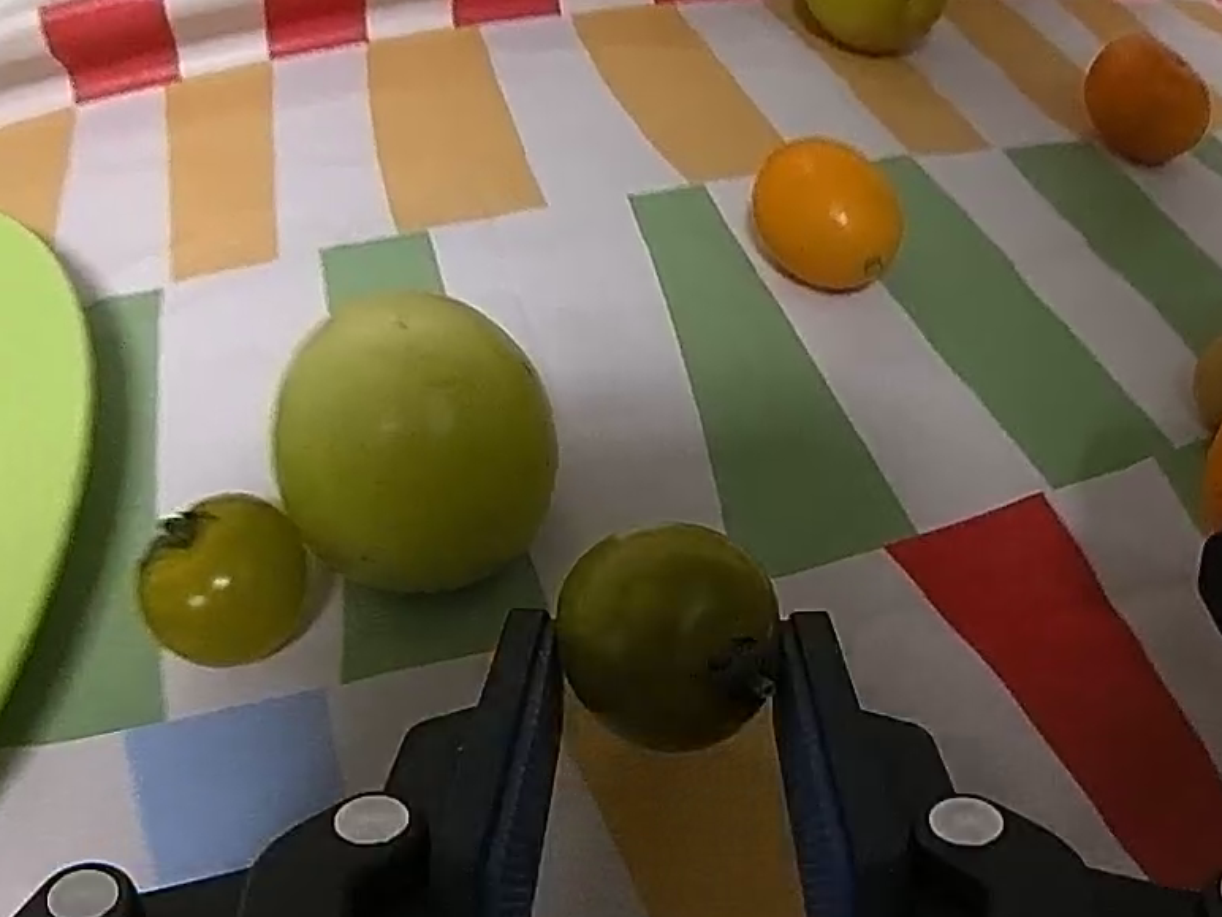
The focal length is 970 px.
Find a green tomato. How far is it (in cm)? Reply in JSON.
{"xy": [664, 634], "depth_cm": 10.9}
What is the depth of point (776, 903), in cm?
13.0
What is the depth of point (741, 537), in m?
0.176
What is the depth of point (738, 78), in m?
0.294
